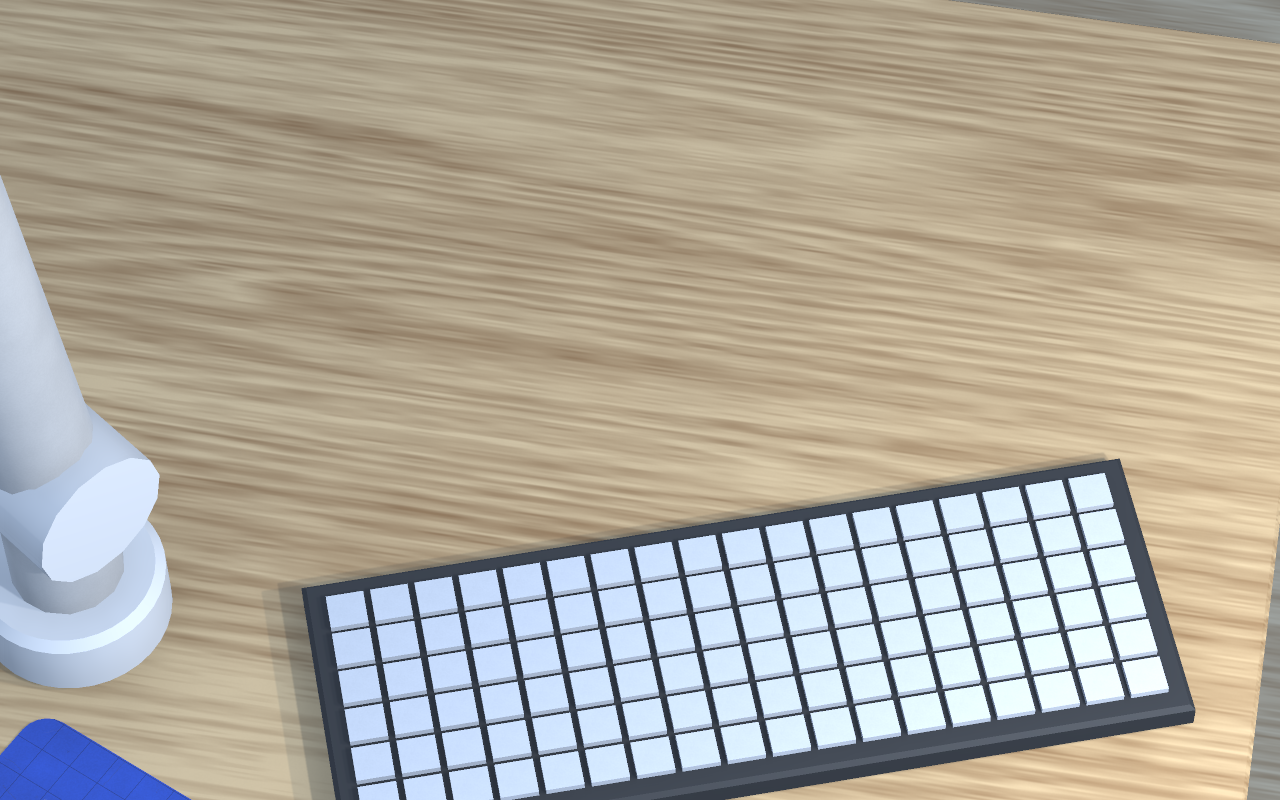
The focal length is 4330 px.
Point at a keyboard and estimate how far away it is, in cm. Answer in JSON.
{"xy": [755, 649], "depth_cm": 181.7}
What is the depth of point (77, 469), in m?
1.731
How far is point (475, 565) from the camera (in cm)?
184.7
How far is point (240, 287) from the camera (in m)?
1.953
